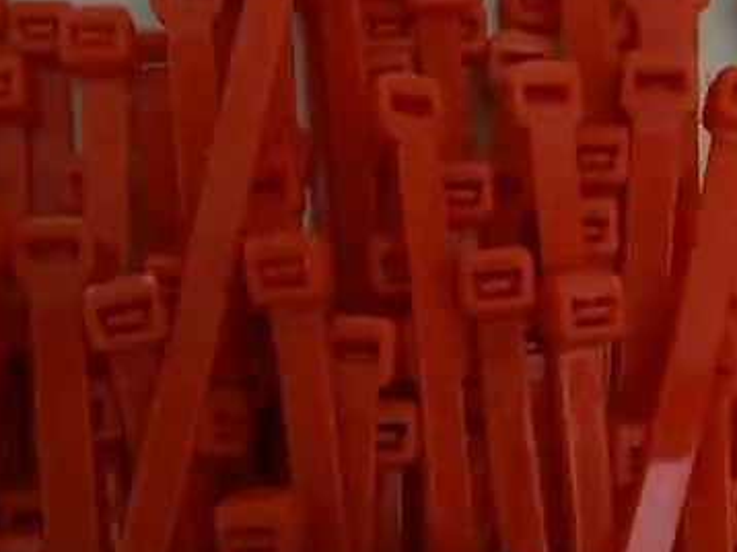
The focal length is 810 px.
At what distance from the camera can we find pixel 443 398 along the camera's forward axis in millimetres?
97

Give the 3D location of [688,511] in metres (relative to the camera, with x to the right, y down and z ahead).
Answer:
(0.040, 0.029, 0.098)

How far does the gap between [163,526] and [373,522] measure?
0.080 feet

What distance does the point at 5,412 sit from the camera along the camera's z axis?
9.3 centimetres

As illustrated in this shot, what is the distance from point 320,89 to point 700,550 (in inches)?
3.03

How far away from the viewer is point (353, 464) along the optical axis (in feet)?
0.308

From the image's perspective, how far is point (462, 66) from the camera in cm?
11.4

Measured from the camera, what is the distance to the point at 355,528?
0.093 m

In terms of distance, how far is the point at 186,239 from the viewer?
100 mm

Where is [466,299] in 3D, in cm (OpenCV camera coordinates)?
(1.2, 0.3, 9.7)

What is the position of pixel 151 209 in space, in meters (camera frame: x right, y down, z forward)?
(-0.028, -0.009, 0.105)

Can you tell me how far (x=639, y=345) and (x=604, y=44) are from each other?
4.2 centimetres

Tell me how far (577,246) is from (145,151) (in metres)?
0.057

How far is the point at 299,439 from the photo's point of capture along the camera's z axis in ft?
0.308

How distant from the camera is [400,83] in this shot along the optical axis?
0.335ft

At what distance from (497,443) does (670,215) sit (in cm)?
3.7

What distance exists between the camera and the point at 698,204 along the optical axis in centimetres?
10.6

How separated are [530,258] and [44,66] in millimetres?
70
